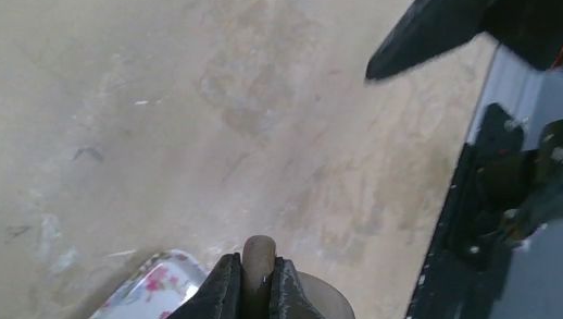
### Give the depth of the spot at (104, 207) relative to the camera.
13.2 in

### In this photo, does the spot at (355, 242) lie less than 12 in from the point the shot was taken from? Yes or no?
no

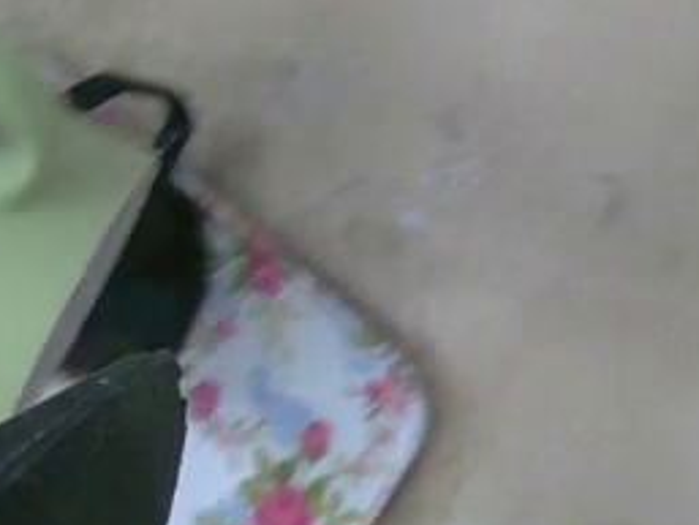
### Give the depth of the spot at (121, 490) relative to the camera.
5.2 in

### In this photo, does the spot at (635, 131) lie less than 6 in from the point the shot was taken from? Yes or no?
no

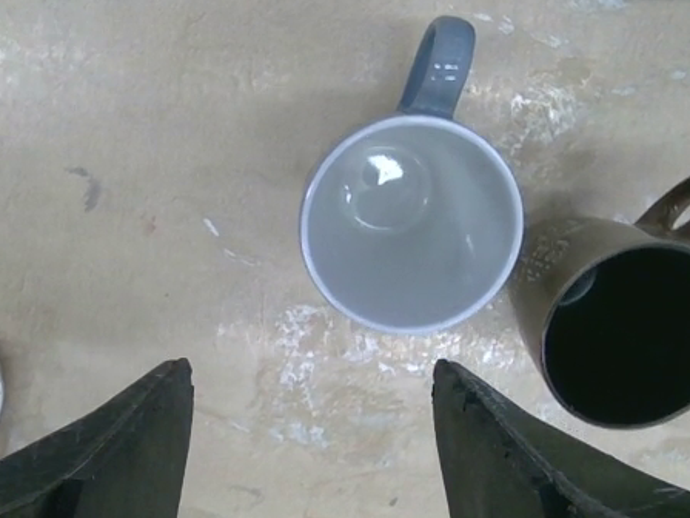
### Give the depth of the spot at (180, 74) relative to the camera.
10.8 in

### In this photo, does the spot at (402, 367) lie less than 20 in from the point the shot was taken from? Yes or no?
yes

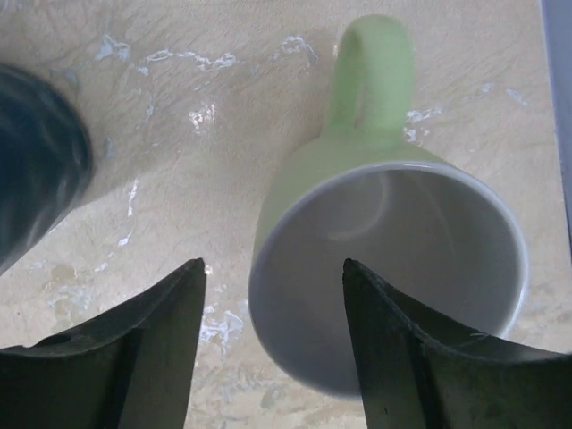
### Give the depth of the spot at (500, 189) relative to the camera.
8.3 in

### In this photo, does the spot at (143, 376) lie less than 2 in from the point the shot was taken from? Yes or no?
no

